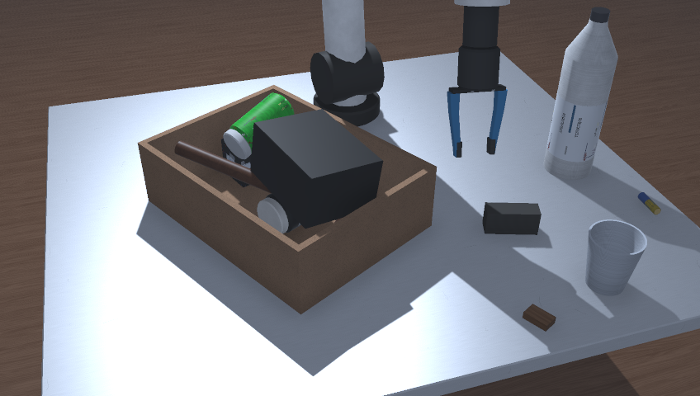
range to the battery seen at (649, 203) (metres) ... 1.29
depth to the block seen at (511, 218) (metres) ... 1.22
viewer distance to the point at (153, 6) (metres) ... 4.12
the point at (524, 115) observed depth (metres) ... 1.57
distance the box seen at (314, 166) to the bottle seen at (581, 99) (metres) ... 0.51
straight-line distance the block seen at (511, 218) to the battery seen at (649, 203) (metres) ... 0.27
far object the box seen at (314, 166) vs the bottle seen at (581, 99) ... bottle
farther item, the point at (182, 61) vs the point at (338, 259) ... point at (182, 61)
